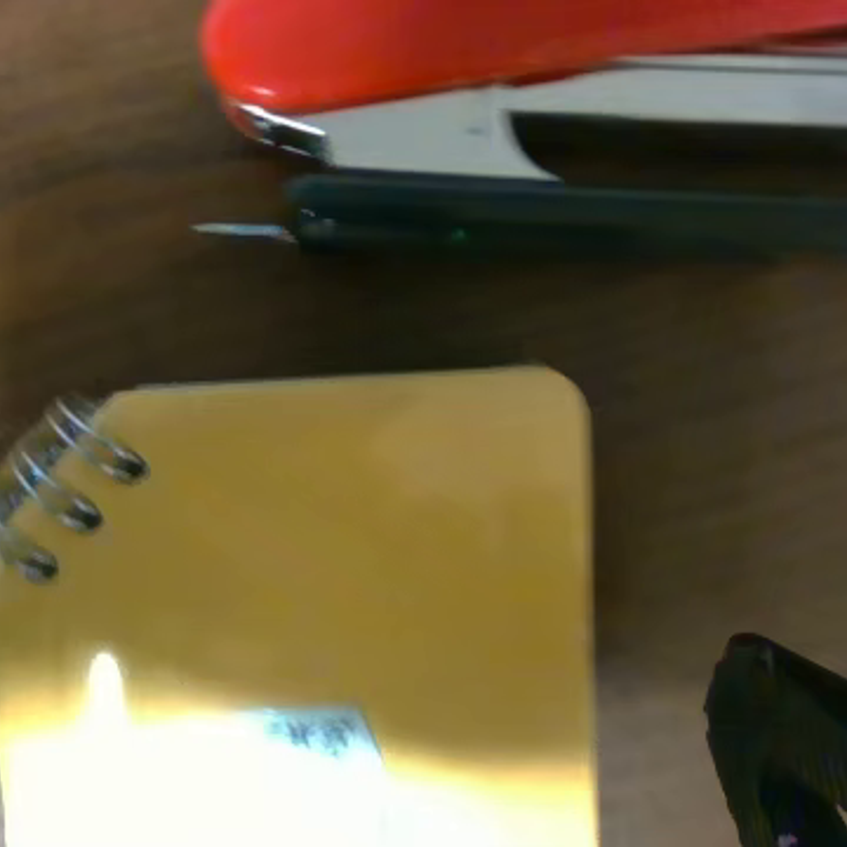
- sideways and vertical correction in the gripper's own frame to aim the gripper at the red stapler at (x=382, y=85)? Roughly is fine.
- Go 1 centimetre right and 7 centimetres up.
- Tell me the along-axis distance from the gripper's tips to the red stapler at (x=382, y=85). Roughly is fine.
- The red stapler at (x=382, y=85): 2 centimetres.
